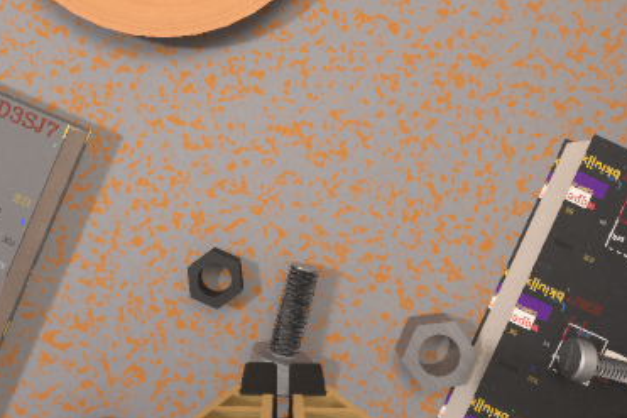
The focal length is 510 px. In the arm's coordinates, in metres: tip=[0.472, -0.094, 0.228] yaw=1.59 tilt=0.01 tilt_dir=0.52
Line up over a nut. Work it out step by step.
Nut: at (208, 293)
Spot straight below the gripper: (283, 288)
Error right in the picture ≈ -0.038 m
Error up in the picture ≈ 0.000 m
Picture right, in the arm's axes = (cos(yaw), sin(yaw)) = (cos(1.59), sin(1.59)) = (-0.019, 1.000)
Picture up, in the arm's axes = (-sin(yaw), cos(yaw)) = (-1.000, -0.019)
Move = error right * picture right + error up * picture up = -0.038 * (-0.019, 1.000) + 0.000 * (-1.000, -0.019) = (0.001, -0.038) m
Target = tip + move = (0.472, -0.094) + (0.001, -0.038) = (0.473, -0.132) m
Length of the move = sqrt(0.001^2 + (-0.038)^2) = 0.038 m
Lined up already (within 0.02 m)? 0.038 >= 0.02, so no
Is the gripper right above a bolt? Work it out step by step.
Bolt: at (289, 325)
Spot straight below the gripper: (283, 288)
Error right in the picture ≈ 0.003 m
Error up in the picture ≈ -0.013 m
Picture right, in the arm's axes = (cos(yaw), sin(yaw)) = (cos(1.59), sin(1.59)) = (-0.019, 1.000)
Picture up, in the arm's axes = (-sin(yaw), cos(yaw)) = (-1.000, -0.019)
Move = error right * picture right + error up * picture up = 0.003 * (-0.019, 1.000) + (-0.013) * (-1.000, -0.019) = (0.013, 0.003) m
Target = tip + move = (0.472, -0.094) + (0.013, 0.003) = (0.485, -0.091) m
Length of the move = sqrt(0.013^2 + 0.003^2) = 0.013 m
Lined up (within 0.02 m)? 0.013 < 0.02, so yes
